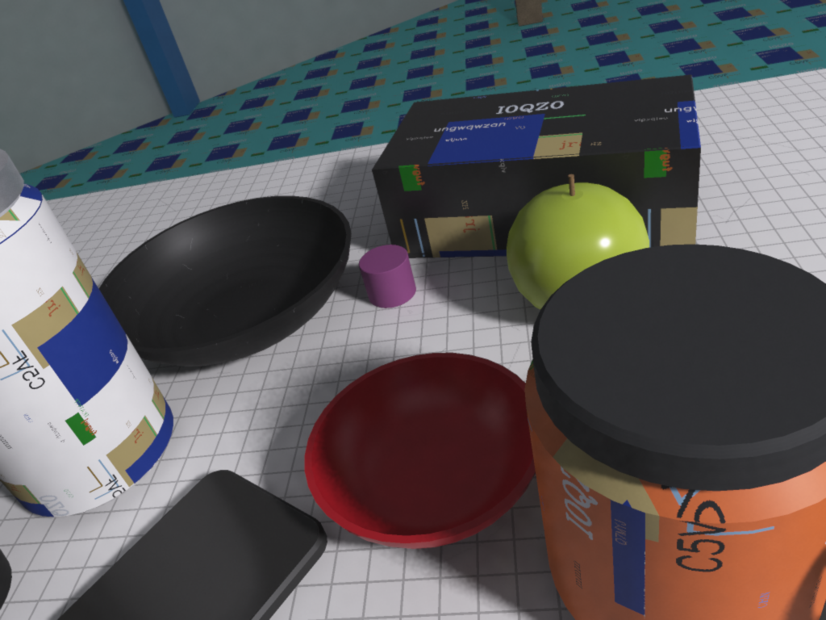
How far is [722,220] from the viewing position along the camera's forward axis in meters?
0.39

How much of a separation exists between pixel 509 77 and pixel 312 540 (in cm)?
263.2

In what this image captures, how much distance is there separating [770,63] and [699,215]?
228.3 centimetres

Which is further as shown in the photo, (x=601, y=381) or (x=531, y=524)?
(x=531, y=524)

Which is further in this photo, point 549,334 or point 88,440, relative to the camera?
point 88,440

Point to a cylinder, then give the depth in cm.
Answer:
(387, 276), 37.2 cm

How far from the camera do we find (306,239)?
1.415ft

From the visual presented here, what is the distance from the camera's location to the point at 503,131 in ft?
1.28

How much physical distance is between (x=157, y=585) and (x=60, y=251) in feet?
0.45

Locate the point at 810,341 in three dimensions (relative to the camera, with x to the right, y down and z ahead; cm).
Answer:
(9.4, 0.8, 16.1)

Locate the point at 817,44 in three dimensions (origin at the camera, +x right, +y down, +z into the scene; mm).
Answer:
(1384, -907, 2318)

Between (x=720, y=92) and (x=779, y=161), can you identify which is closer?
(x=779, y=161)

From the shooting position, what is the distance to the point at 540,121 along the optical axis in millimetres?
390

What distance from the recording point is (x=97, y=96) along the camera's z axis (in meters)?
2.99

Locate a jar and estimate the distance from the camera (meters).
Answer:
(683,436), 0.147 meters

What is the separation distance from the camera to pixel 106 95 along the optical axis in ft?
9.86

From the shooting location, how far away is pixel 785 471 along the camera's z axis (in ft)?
0.48

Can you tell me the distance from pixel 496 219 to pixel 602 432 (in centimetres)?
24.6

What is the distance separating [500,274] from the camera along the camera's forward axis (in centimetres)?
38.9
